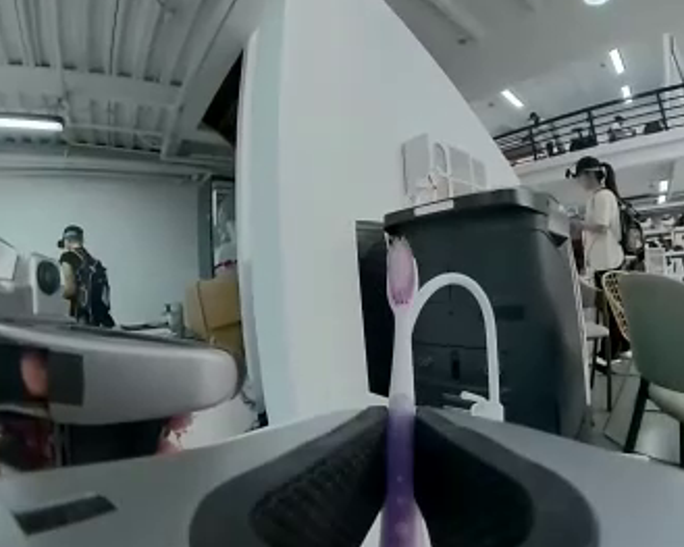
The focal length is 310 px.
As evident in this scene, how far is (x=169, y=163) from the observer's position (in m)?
3.41

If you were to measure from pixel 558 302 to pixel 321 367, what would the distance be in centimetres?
65.0

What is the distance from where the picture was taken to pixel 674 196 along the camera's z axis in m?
3.44

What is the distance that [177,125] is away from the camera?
2740 millimetres

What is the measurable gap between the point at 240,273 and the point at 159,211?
8.049 feet

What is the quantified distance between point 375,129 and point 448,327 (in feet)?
5.68

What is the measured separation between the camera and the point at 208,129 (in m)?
2.92

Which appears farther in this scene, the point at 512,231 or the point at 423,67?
the point at 423,67

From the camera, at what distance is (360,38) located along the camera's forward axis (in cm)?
209.2

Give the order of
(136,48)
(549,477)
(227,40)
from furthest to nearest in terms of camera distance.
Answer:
(136,48), (227,40), (549,477)

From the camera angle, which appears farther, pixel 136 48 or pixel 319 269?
pixel 136 48

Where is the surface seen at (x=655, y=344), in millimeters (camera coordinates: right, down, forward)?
(673, 172, 474)

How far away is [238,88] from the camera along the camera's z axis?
2346 millimetres

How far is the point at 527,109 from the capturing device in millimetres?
5167

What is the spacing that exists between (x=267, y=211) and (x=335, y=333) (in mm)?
368

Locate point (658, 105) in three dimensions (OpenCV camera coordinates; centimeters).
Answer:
(495.3, -269.9, 304.5)

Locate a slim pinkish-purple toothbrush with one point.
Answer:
(398, 402)

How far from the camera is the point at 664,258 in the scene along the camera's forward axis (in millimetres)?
3251
